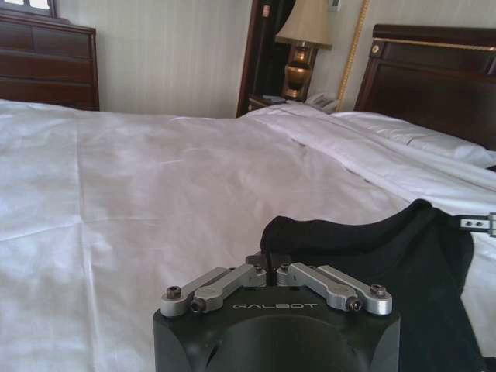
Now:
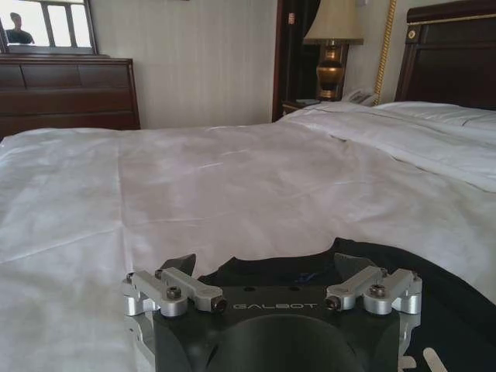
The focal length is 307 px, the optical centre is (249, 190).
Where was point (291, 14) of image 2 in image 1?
[266, 6]
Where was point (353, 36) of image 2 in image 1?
[323, 41]
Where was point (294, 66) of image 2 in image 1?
[264, 59]
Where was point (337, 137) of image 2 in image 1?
[297, 141]
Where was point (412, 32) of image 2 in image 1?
[376, 46]
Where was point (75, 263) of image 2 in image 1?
[30, 258]
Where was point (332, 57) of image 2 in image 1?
[301, 58]
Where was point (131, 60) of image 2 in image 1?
[94, 29]
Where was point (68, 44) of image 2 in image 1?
[21, 2]
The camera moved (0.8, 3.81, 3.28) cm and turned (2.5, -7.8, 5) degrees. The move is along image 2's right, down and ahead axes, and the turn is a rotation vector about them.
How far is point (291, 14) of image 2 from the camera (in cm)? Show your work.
In image 1: (266, 6)
Lens distortion: small
With the camera's turn undone = (266, 6) rotated by (-2.5, 7.8, -5) degrees = (292, 19)
Shift in y = 19 − 14 = 5 px, too small to triangulate
Depth ≈ 314.6 cm
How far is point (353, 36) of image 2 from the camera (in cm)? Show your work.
In image 1: (323, 41)
Lens distortion: small
With the camera's turn undone = (323, 41) rotated by (-2.5, 7.8, -5) degrees = (354, 44)
Shift in y = 44 − 36 = 8 px, too small to triangulate
Depth ≈ 209.6 cm
